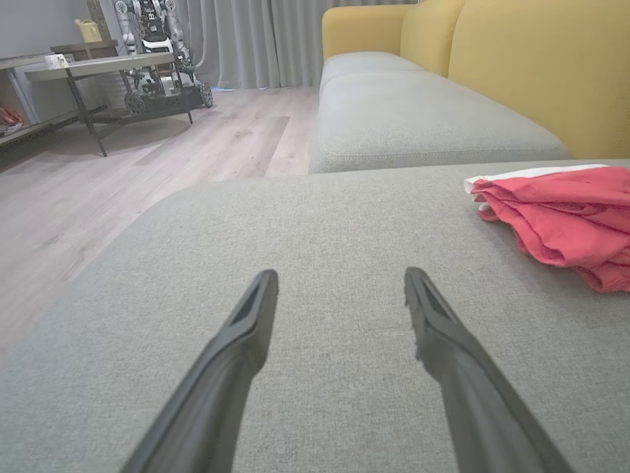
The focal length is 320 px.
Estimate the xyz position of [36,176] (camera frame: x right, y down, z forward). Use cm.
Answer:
(-145.9, -31.5, 174.7)

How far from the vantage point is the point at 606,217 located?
22.4cm

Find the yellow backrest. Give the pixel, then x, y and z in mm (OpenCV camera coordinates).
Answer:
[575, 65], at (584, -386, 669)

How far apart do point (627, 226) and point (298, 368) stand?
0.857 feet

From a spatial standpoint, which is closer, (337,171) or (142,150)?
(337,171)

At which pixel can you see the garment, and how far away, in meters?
(602, 223), 0.228 meters

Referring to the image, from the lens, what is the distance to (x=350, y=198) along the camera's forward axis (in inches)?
15.66

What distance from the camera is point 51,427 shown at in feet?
0.659

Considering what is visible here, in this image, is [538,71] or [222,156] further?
[222,156]

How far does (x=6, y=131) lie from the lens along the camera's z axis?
1933mm

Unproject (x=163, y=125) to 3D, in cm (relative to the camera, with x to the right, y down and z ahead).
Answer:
(-110.1, -80.9, 244.4)

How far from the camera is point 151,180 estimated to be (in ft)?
5.139

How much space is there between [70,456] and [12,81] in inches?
101.41

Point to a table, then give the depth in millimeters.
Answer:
[104, 65], 1806 millimeters

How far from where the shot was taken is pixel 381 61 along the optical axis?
6.378ft

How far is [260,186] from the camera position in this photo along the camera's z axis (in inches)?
18.50

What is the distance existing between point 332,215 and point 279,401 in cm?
21.2

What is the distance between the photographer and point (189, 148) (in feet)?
6.384

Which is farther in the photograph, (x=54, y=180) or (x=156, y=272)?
(x=54, y=180)

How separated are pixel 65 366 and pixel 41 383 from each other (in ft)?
0.058
